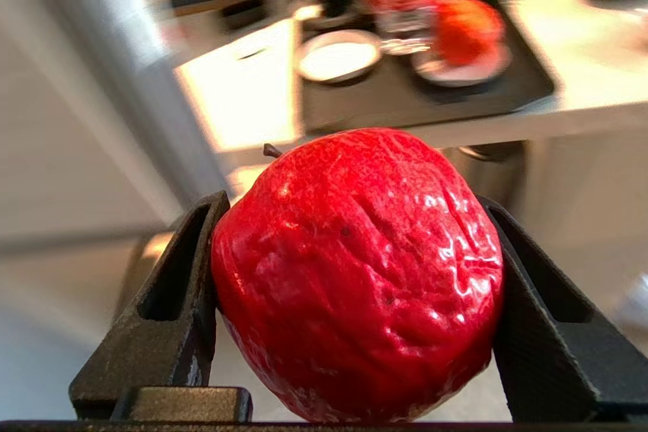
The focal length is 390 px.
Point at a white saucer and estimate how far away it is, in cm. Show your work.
Position in the image: (447, 75)
Endpoints: (415, 70), (509, 63)
Span in the image = √((509 − 415)² + (70 − 63)²) = 94 px
Real span ≈ 11.7 cm
Distance from the camera = focal length × real span / span in the image = 390 × 11.7 / 94 = 48.5 cm
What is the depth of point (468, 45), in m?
0.469
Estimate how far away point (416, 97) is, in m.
0.496
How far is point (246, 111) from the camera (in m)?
0.540
